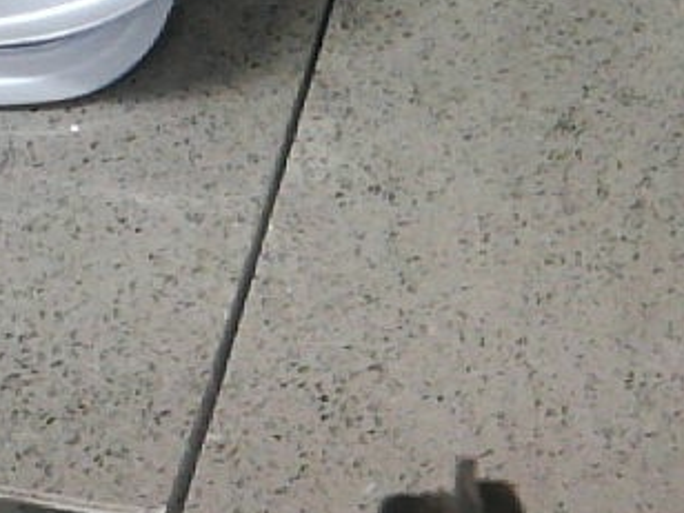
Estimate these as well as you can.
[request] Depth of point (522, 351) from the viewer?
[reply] 300mm
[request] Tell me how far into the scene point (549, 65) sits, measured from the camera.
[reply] 349mm
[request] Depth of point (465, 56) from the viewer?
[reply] 354mm
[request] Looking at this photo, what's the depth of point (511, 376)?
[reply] 297mm
